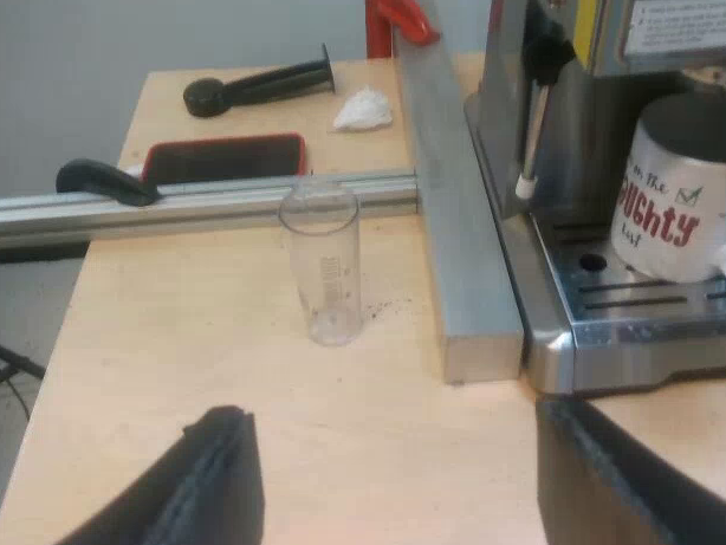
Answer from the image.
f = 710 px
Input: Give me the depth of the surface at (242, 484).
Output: 10.7 centimeters.
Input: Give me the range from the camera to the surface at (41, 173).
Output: 123.9 centimeters.
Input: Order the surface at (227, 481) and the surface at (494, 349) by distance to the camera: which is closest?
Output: The surface at (227, 481).
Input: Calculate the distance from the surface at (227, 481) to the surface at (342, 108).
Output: 63.0 centimeters.
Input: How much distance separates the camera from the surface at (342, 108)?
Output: 70.0 centimeters.
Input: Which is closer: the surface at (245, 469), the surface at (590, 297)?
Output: The surface at (245, 469).
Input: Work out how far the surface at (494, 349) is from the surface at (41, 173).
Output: 102.4 centimeters.
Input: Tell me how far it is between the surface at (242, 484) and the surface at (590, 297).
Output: 39.2 centimeters.
